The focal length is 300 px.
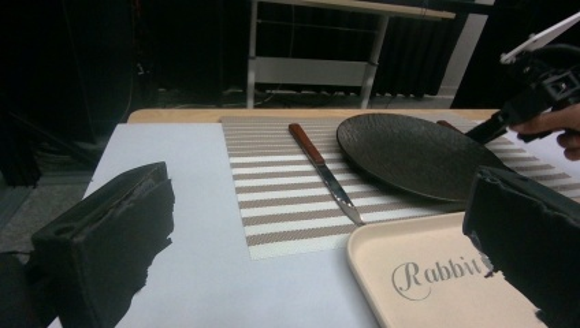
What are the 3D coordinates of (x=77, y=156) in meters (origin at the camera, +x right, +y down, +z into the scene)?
(-0.874, -0.034, 1.211)

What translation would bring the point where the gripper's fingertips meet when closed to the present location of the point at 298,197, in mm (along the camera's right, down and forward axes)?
(-1, 26, 189)

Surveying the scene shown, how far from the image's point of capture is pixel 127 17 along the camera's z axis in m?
1.199

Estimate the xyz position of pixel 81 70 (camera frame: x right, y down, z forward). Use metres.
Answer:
(-0.843, -0.381, 1.190)

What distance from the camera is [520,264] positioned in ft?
0.233

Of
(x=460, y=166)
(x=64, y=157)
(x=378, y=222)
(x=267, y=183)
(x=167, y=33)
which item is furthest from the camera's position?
(x=167, y=33)

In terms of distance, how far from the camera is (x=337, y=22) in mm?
1937

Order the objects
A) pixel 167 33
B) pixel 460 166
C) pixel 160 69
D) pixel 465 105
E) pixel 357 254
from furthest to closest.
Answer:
pixel 160 69, pixel 167 33, pixel 465 105, pixel 460 166, pixel 357 254

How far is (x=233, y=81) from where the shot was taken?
2.093 m

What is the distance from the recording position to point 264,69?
174.9cm

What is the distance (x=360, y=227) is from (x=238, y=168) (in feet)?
0.494

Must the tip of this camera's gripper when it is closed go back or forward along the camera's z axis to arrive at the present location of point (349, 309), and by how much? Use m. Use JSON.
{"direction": "forward", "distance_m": 0.093}

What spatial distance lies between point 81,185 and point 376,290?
54.62 inches

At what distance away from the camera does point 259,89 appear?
220.3 cm

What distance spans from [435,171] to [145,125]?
377mm

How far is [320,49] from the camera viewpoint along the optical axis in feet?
6.615

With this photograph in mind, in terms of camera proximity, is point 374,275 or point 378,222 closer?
point 374,275

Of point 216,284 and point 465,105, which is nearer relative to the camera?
point 216,284

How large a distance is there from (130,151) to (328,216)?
0.237m

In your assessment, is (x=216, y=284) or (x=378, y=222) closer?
(x=216, y=284)

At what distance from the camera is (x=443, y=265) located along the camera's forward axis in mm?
245

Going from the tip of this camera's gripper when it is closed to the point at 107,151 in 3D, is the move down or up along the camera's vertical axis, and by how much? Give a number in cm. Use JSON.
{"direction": "up", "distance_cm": 2.3}

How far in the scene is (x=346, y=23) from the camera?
6.445 feet

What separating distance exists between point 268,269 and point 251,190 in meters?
0.098

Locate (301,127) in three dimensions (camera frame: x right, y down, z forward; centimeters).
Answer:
(1.6, -5.2, 41.6)

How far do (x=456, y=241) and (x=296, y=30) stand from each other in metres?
1.866

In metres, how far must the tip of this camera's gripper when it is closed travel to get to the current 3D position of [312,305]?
0.130
